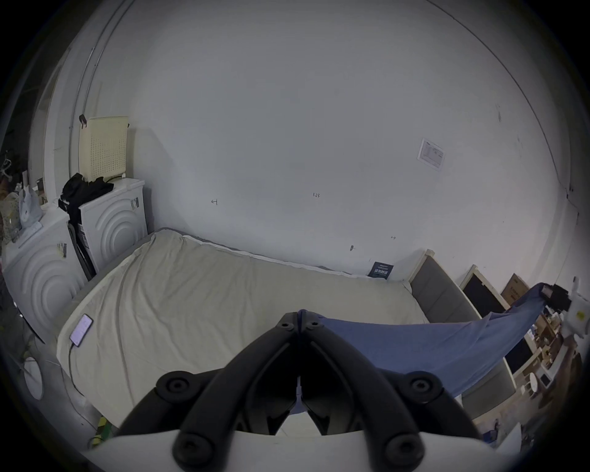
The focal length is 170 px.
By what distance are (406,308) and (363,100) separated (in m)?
1.28

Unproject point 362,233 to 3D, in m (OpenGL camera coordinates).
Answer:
(0.444, 0.020, -1.111)

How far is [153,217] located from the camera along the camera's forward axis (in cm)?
116.8

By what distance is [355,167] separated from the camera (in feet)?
3.06

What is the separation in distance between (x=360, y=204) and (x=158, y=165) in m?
1.46

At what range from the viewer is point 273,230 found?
1142 millimetres

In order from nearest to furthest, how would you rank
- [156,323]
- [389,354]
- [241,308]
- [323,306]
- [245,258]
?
1. [389,354]
2. [156,323]
3. [241,308]
4. [323,306]
5. [245,258]

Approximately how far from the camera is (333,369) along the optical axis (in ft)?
0.18

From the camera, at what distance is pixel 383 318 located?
2.718 ft

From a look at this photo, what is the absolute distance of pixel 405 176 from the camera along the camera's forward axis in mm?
919

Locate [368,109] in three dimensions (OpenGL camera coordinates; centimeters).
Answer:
(41.6, 72.4, -76.7)

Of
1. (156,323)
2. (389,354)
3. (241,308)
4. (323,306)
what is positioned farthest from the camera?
(323,306)

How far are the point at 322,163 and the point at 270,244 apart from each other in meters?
0.62

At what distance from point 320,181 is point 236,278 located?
722 millimetres

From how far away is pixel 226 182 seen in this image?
102.1 cm

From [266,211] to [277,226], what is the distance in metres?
0.12

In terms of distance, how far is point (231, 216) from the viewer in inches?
44.04

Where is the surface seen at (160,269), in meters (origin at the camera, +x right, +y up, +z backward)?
(-0.714, -0.176, -0.737)

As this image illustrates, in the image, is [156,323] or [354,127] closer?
[156,323]

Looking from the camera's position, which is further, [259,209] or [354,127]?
[259,209]

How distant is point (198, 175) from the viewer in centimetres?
100.5

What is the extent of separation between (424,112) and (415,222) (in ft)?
2.46

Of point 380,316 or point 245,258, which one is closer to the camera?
point 380,316
